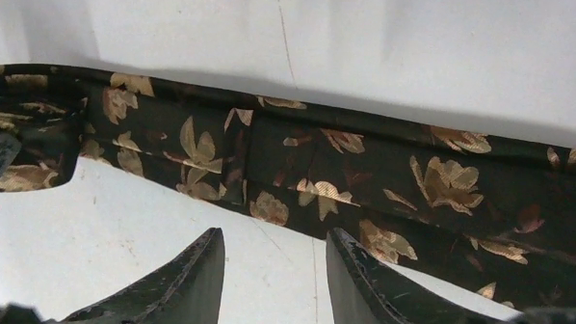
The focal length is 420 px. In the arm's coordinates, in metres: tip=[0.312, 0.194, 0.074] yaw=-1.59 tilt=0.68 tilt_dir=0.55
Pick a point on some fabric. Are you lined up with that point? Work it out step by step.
Fabric: pixel (539, 223)
Where the gripper would land if lowered straight down: (322, 190)
Error right in the image ≈ 0.090 m
Error up in the image ≈ -0.003 m
Image right, in the arm's axes = (cos(yaw), sin(yaw)) = (cos(-1.59), sin(-1.59)) = (-0.019, -1.000)
Image up, in the arm's axes = (-sin(yaw), cos(yaw)) = (1.000, -0.019)
Move = error right * image right + error up * image up = 0.090 * (-0.019, -1.000) + (-0.003) * (1.000, -0.019) = (-0.005, -0.090) m
Goal = tip + move = (0.312, 0.194) + (-0.005, -0.090) = (0.307, 0.104) m
Distance to move = sqrt((-0.005)^2 + (-0.090)^2) = 0.090 m
Lined up (within 0.02 m)? 0.090 >= 0.02, so no
